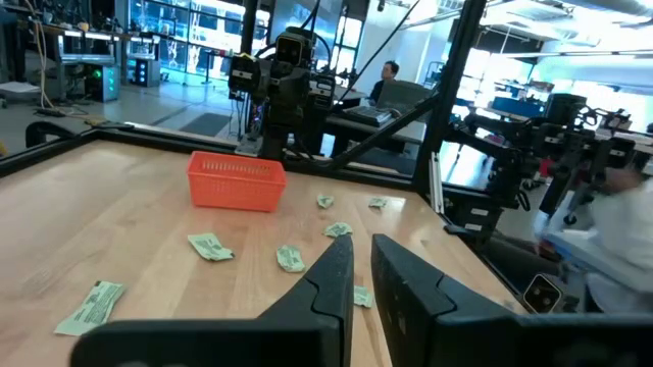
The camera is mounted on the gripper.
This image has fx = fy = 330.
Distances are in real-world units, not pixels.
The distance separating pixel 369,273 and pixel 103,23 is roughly 4855 mm.
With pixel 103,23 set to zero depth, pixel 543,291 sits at -3437 mm.
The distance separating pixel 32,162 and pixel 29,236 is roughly 227 mm.
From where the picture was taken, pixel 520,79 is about 3823 mm away.
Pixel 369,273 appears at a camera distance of 432 mm.
